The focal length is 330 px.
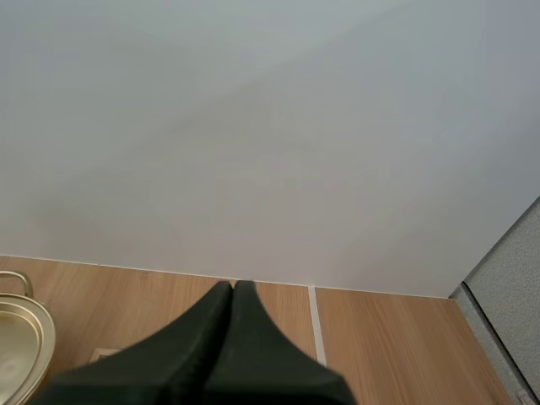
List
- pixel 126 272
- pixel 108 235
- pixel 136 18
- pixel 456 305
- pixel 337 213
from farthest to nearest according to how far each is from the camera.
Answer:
pixel 456 305
pixel 126 272
pixel 108 235
pixel 337 213
pixel 136 18

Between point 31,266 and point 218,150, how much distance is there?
0.366 meters

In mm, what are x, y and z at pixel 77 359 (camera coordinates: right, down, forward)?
(-244, 192, 406)

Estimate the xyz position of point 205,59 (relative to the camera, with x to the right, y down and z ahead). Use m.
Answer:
(-0.065, -0.144, 0.319)

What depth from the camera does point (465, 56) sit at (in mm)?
317

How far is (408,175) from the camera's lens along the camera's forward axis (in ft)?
1.342

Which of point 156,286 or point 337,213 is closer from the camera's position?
point 337,213

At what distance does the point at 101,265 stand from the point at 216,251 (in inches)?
7.55

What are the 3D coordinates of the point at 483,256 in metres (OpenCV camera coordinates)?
(0.342, 0.082, 0.523)

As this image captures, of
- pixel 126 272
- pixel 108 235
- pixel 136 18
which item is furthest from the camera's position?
pixel 126 272

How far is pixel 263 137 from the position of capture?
0.374 m

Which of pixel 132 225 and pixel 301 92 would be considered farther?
pixel 132 225

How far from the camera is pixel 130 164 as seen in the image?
40.0 cm

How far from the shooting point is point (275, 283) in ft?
1.819

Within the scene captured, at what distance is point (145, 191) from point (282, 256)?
0.732ft

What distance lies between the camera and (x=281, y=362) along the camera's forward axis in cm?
6.1

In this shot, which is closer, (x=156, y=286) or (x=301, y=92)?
(x=301, y=92)

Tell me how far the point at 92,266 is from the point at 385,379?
1.553 feet

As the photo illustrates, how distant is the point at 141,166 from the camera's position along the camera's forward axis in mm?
402

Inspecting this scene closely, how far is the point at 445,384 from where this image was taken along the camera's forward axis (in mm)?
458

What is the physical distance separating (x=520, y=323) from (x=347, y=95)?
1.331 ft

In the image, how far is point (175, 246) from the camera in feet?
1.630

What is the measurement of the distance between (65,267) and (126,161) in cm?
24.0
